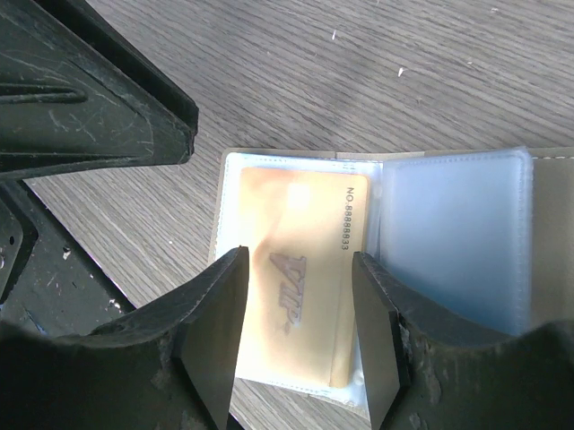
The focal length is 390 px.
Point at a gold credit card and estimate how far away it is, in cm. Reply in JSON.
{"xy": [300, 206], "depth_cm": 15.4}
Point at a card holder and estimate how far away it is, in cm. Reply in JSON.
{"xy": [456, 197], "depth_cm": 11.6}
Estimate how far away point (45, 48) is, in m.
0.106
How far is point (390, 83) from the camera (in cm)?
15.1
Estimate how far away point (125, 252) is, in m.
0.223
